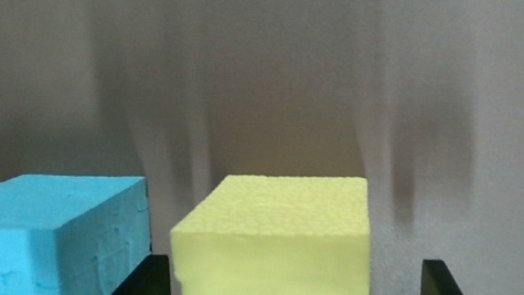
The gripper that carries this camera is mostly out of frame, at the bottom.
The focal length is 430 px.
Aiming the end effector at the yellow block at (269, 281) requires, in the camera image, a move up.
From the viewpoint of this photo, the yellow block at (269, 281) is 5 in away.
